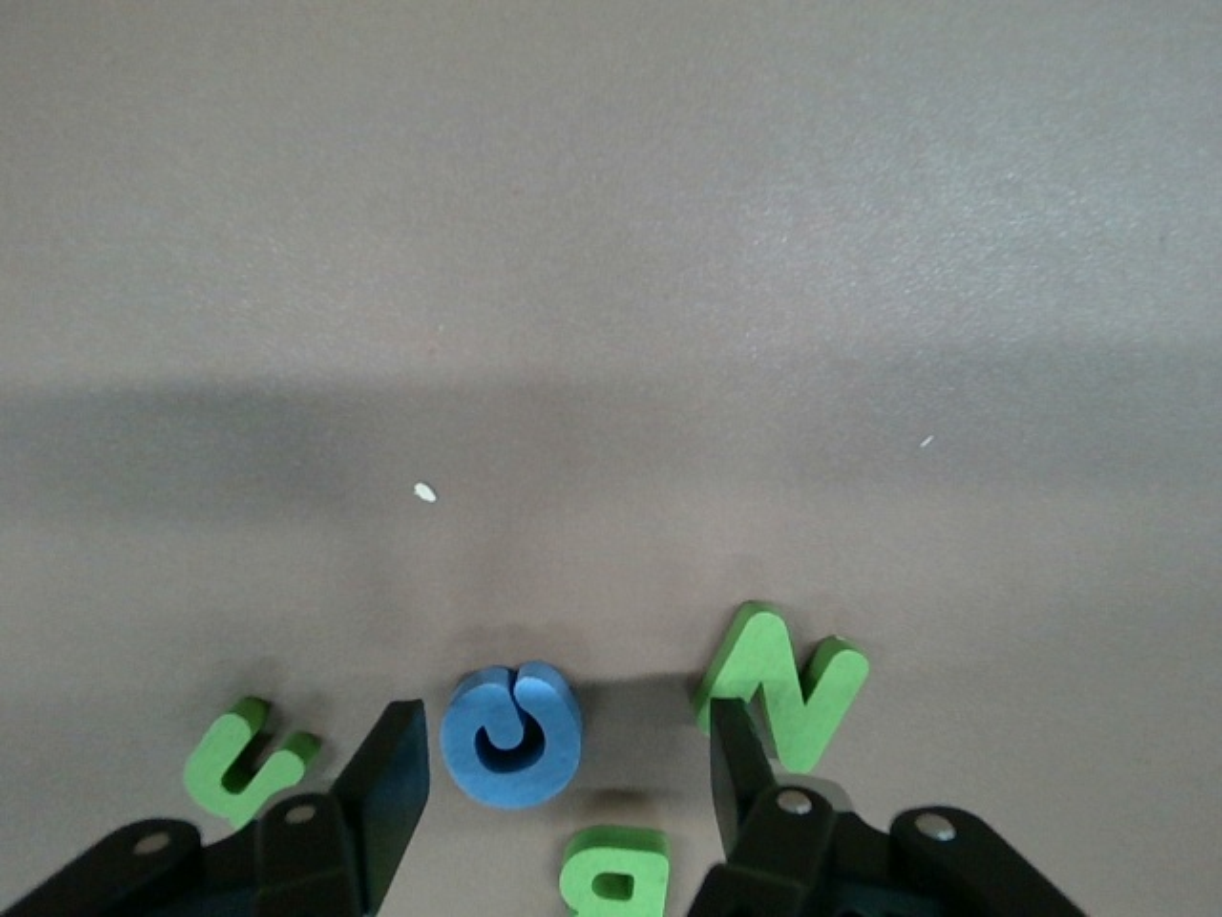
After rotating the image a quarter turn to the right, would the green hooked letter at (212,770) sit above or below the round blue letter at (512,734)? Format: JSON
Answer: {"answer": "above"}
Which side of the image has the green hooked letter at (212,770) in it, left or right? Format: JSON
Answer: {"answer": "left"}
